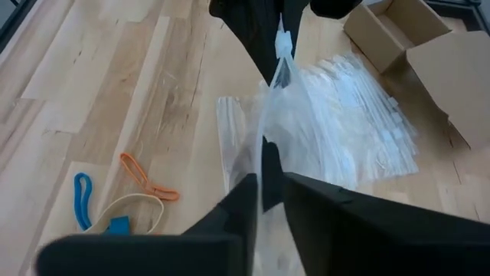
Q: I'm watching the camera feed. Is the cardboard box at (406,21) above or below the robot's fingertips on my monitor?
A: Above.
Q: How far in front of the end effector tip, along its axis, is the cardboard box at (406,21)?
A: 35.5 cm.
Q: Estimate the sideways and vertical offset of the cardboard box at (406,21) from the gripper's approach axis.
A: Right 25.3 cm, then up 9.6 cm.
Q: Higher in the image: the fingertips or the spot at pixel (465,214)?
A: The fingertips.
